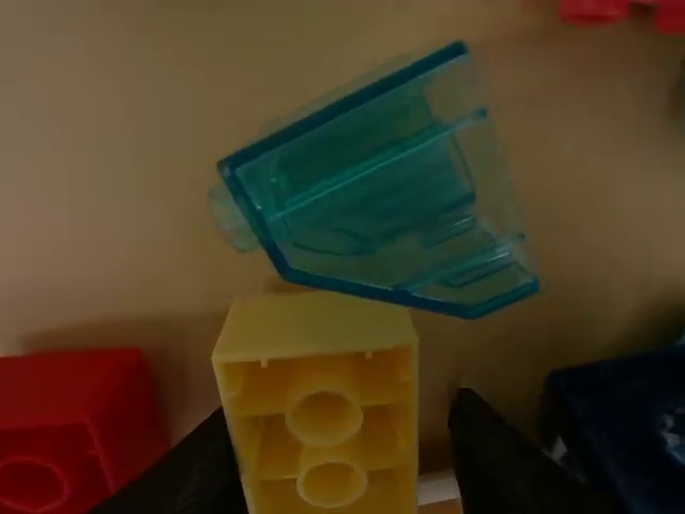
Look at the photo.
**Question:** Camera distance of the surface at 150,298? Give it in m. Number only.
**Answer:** 0.08

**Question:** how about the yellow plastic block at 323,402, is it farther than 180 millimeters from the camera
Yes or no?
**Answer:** no

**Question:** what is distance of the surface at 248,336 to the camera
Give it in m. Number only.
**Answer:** 0.07

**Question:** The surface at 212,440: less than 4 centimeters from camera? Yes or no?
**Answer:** no

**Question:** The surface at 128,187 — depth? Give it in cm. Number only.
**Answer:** 8

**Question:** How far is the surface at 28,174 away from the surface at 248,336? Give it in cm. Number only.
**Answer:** 5

